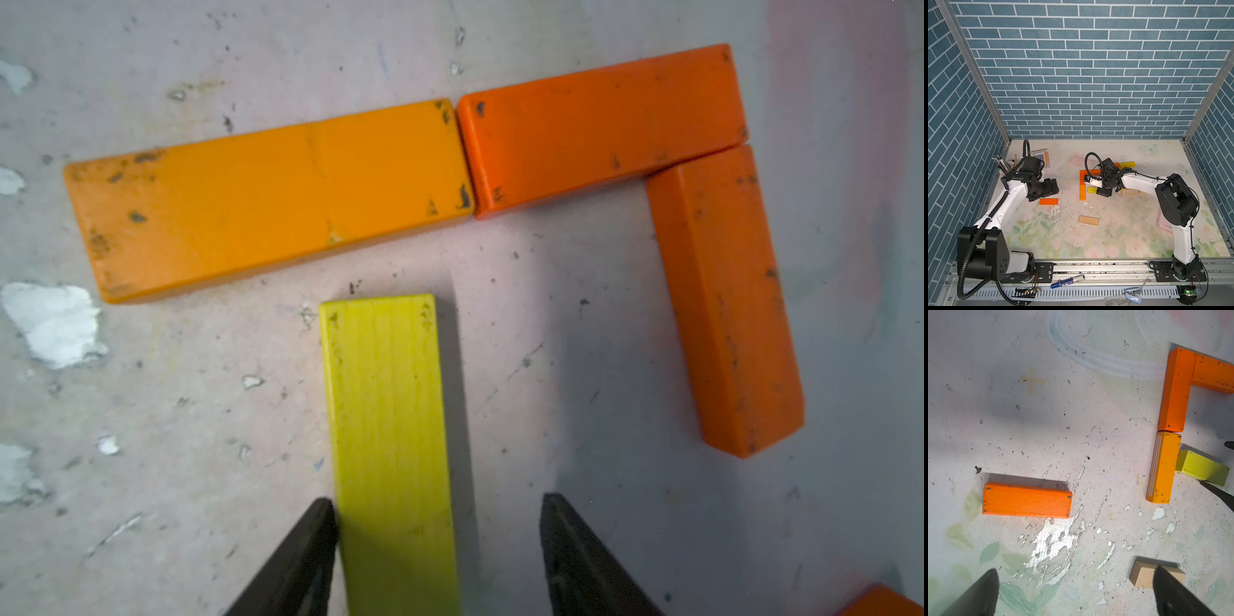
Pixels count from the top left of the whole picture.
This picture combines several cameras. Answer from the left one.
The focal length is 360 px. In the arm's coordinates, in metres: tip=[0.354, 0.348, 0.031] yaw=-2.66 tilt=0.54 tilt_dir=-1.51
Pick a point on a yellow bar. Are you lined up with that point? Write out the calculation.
Yellow bar: pixel (387, 416)
Going straight down, the gripper lands at: (430, 511)
Error right in the image ≈ -0.012 m
Error up in the image ≈ 0.025 m
Image right, in the arm's axes = (cos(yaw), sin(yaw)) = (cos(-2.66), sin(-2.66)) = (-0.886, -0.463)
Image up, in the arm's axes = (-sin(yaw), cos(yaw)) = (0.463, -0.886)
Move = error right · image right + error up · image up = -0.012 · (-0.886, -0.463) + 0.025 · (0.463, -0.886) = (0.022, -0.017) m
Target = tip + move = (0.354, 0.348) + (0.022, -0.017) = (0.376, 0.331) m
Length of the move = √(0.022² + (-0.017)²) = 0.028 m
Lined up (within 0.02 m)? 0.028 ≥ 0.02, so no
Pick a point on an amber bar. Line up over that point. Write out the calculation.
Amber bar: pixel (265, 203)
Going straight down, the gripper lands at: (430, 511)
Error right in the image ≈ -0.041 m
Error up in the image ≈ 0.072 m
Image right, in the arm's axes = (cos(yaw), sin(yaw)) = (cos(-2.66), sin(-2.66)) = (-0.886, -0.463)
Image up, in the arm's axes = (-sin(yaw), cos(yaw)) = (0.463, -0.886)
Move = error right · image right + error up · image up = -0.041 · (-0.886, -0.463) + 0.072 · (0.463, -0.886) = (0.070, -0.045) m
Target = tip + move = (0.354, 0.348) + (0.070, -0.045) = (0.424, 0.303) m
Length of the move = √(0.070² + (-0.045)²) = 0.083 m
Lined up to begin with (within 0.02 m)? 0.083 ≥ 0.02, so no
